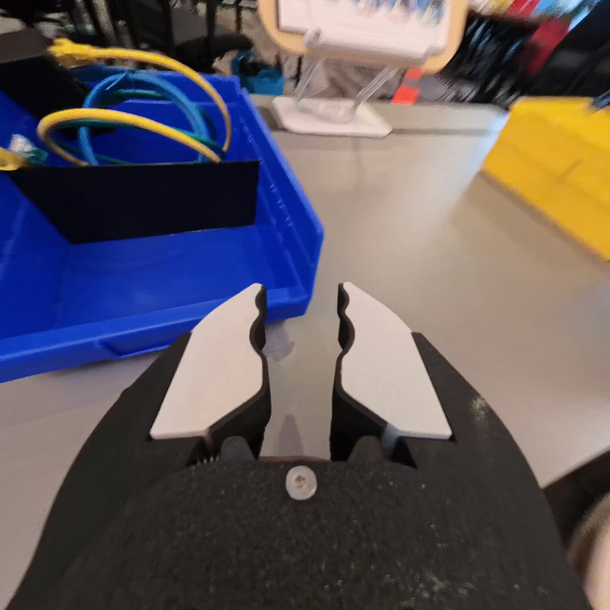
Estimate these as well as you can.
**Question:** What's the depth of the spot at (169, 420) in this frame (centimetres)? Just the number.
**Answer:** 6.4

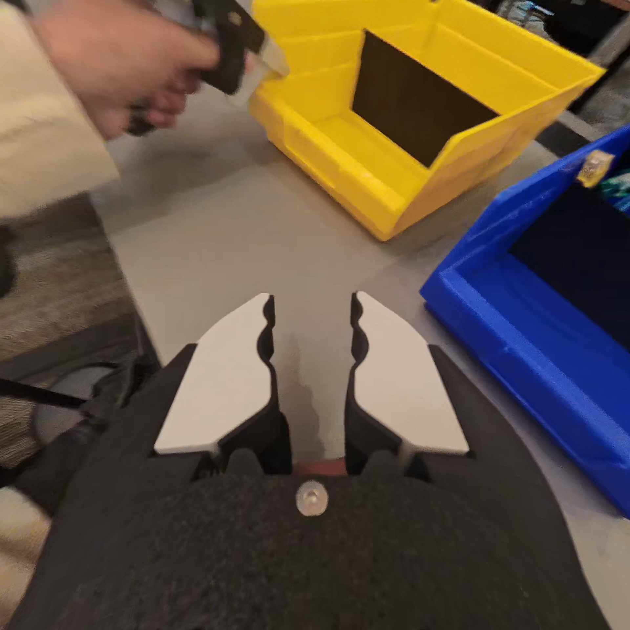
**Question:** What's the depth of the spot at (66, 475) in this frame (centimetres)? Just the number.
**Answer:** 20.6

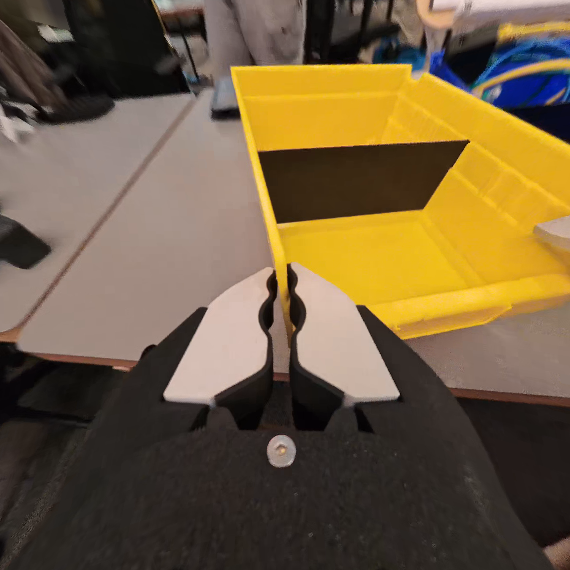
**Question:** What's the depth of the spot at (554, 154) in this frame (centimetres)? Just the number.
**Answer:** 16.3

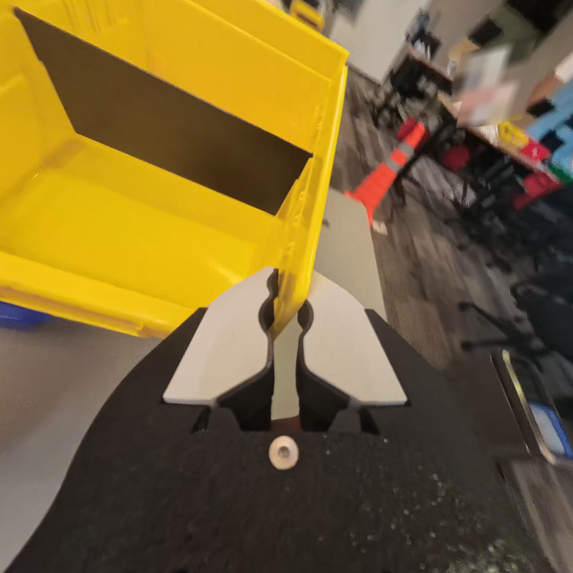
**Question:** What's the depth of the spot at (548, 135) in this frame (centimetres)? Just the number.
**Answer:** 397.6

